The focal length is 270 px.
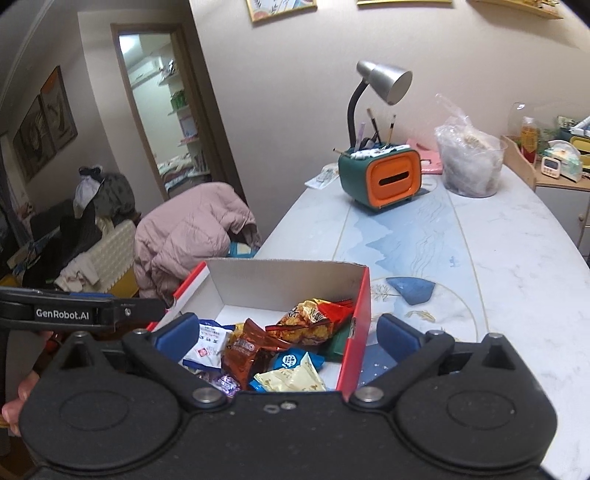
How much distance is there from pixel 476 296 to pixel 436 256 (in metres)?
0.130

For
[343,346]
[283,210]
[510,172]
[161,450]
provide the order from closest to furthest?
[161,450], [343,346], [510,172], [283,210]

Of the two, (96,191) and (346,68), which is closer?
(346,68)

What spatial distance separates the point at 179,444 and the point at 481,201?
2.681 ft

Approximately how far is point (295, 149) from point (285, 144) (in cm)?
5.1

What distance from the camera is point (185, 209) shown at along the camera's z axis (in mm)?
1082

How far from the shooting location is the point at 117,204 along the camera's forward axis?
1623mm

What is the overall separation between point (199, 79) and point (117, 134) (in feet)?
3.791

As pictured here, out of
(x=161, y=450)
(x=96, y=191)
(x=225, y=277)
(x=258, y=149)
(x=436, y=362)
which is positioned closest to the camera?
(x=161, y=450)

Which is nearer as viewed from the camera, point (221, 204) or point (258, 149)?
point (221, 204)

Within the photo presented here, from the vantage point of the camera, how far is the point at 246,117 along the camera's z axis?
1.164m

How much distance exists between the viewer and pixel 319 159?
1.172m

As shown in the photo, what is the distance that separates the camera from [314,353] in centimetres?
36.8

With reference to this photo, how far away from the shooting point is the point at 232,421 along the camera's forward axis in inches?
1.89

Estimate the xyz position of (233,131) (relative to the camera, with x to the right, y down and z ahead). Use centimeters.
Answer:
(-27.5, -58.6, 123.1)

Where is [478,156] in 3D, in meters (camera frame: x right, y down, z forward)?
(0.506, -0.257, 0.579)

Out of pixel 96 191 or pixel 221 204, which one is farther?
pixel 96 191

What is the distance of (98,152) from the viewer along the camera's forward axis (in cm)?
160.3

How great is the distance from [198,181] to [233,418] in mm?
3410

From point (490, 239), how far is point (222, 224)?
0.953 metres

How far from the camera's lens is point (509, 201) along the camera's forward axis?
58.1 centimetres

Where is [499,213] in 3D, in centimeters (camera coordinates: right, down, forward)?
(53.7, -9.7, 54.7)

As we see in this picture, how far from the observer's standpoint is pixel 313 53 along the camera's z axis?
2.953ft
